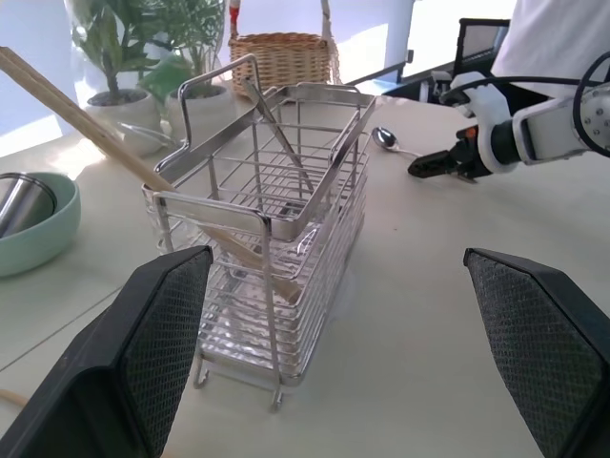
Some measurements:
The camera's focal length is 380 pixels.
Query: The spot at pixel (x=396, y=297) is how far from the camera? Answer in a sentence.
Result: In camera coordinates, the spot at pixel (x=396, y=297) has a depth of 313mm.
Query: The spot at pixel (x=484, y=309) is how far from the camera? Answer in a sentence.
Result: In camera coordinates, the spot at pixel (x=484, y=309) has a depth of 94mm.
Query: The spot at pixel (x=327, y=292) is how far from the camera? Answer in a sentence.
Result: In camera coordinates, the spot at pixel (x=327, y=292) has a depth of 273mm.
Query: The spot at pixel (x=258, y=371) is how far from the camera? Answer in a sentence.
Result: In camera coordinates, the spot at pixel (x=258, y=371) has a depth of 238mm.
